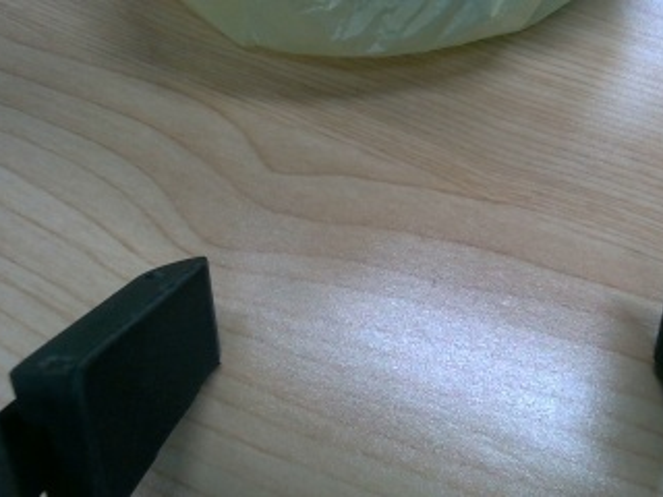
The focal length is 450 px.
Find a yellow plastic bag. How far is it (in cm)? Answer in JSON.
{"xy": [344, 27], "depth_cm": 10.8}
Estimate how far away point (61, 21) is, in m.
0.145
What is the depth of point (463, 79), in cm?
13.2
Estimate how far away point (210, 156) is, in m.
0.120
